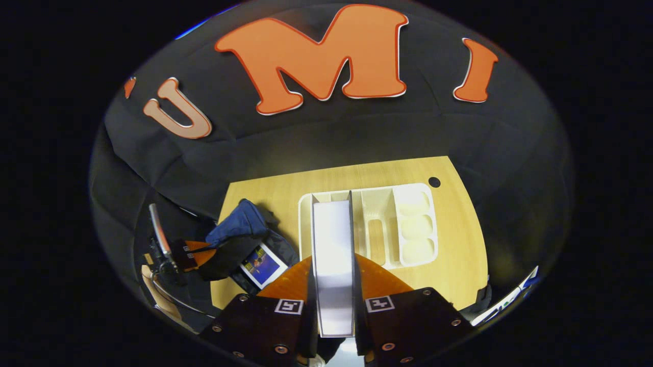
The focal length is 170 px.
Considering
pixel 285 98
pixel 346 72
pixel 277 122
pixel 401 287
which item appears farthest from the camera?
pixel 277 122

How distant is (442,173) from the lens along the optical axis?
582 millimetres

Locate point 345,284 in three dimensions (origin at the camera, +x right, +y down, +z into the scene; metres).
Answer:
(0.016, 0.096, 0.122)

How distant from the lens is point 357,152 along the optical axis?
57.6 centimetres

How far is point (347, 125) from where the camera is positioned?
0.437 m

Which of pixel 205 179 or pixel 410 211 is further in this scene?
pixel 205 179

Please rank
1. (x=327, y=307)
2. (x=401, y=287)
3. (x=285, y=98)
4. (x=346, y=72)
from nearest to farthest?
1. (x=401, y=287)
2. (x=327, y=307)
3. (x=346, y=72)
4. (x=285, y=98)

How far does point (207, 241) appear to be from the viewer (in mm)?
478

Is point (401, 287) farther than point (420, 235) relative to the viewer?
No

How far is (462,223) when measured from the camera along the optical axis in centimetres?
44.2

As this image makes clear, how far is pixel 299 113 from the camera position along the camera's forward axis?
38.4cm

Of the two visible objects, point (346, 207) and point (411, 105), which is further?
point (411, 105)

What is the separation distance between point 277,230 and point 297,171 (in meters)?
0.296

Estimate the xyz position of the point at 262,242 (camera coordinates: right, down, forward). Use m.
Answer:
(-0.225, 0.217, 0.522)

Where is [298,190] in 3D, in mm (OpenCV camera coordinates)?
(-118, 10, 687)

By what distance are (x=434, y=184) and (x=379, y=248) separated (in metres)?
0.366

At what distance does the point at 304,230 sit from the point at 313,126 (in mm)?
333

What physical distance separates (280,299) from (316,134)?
1.565 feet

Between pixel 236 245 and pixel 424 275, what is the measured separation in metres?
0.568

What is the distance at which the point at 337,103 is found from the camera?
354 millimetres

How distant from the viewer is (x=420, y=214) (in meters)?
0.364

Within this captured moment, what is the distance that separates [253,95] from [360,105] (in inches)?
10.47

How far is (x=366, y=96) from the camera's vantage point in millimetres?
331
